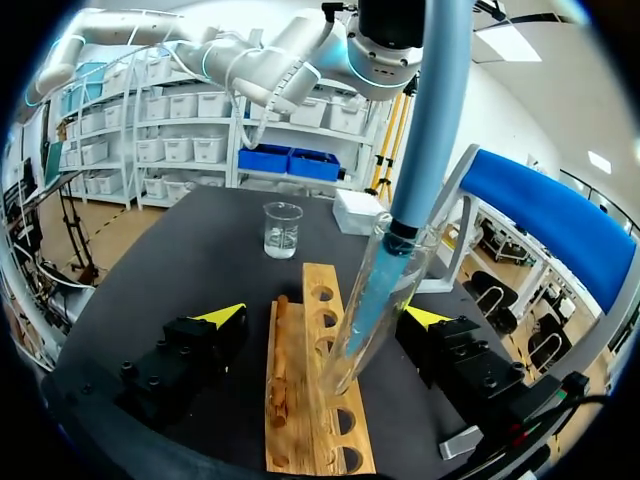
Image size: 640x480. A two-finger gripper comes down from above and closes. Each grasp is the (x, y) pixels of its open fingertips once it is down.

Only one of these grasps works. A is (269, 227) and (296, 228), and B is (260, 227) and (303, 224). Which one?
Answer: B

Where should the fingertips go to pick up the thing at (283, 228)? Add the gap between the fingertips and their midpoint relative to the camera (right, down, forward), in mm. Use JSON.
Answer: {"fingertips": [[256, 222], [306, 228]], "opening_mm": 87, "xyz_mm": [-74, -14, 359]}

